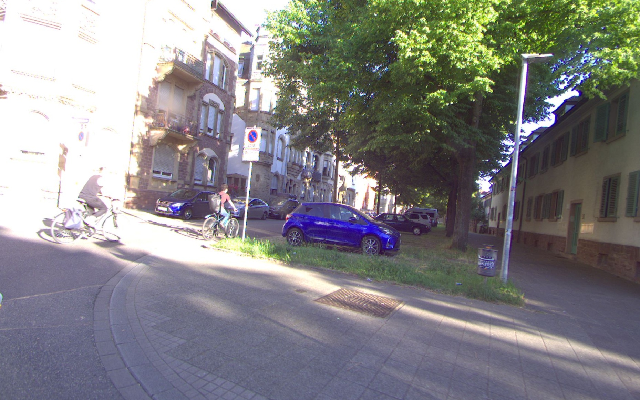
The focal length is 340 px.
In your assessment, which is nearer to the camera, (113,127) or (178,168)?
(113,127)

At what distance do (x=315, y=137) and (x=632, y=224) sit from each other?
13641 mm

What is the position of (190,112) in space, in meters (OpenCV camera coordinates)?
(-8.31, -5.39, 21.99)

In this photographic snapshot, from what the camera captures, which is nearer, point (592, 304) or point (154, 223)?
point (592, 304)

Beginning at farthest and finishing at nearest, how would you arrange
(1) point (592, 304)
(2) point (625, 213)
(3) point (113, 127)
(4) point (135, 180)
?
(4) point (135, 180) > (3) point (113, 127) > (2) point (625, 213) > (1) point (592, 304)

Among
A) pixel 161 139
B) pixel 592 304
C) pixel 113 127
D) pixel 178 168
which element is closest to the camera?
pixel 592 304

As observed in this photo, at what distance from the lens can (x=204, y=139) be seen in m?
23.8

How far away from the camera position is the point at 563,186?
16.9m

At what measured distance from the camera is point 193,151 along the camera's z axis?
74.3ft

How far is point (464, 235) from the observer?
12.4 meters

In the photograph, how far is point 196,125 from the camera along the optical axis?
2117 centimetres

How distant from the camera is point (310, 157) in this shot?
42.5 m

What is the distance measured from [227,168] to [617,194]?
907 inches

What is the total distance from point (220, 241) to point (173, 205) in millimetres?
8480

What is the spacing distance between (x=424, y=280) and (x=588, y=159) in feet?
40.2

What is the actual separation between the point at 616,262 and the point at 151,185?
2131cm

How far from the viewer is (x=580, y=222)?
48.8ft

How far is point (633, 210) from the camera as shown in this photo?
33.6 feet

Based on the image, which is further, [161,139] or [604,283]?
[161,139]

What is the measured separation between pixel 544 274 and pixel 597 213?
535 centimetres

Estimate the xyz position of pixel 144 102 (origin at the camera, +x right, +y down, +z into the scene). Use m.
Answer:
(-9.56, -5.09, 18.68)

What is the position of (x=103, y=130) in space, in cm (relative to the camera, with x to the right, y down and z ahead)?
(-1081, -332, 1711)

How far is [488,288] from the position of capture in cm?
615
